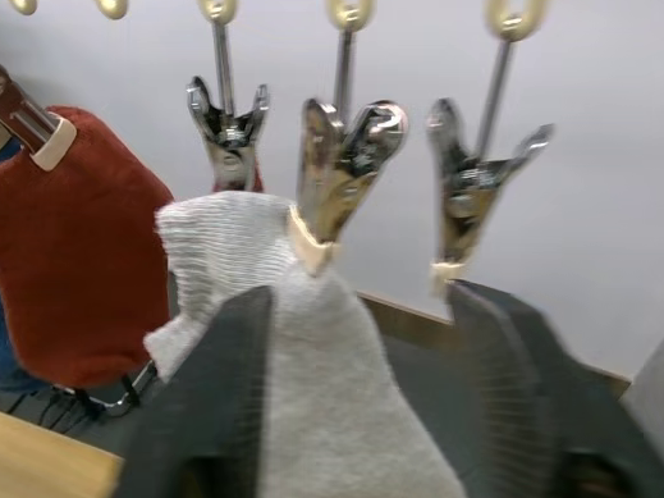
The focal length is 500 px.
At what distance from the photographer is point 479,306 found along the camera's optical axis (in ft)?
0.302

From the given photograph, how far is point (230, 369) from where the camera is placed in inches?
2.85

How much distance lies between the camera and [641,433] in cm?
6.6

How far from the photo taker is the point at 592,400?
6.9 cm

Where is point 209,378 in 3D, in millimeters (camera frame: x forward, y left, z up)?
(71, 17, -18)

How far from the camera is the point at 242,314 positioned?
0.087 metres

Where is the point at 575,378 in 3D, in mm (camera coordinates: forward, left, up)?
(72, -35, -18)

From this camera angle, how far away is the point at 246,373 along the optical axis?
72mm

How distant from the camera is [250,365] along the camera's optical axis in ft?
0.240

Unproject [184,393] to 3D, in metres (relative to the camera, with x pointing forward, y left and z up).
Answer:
(0.068, 0.020, -0.020)

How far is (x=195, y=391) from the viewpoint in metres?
0.069

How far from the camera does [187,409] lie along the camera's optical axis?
2.60 inches
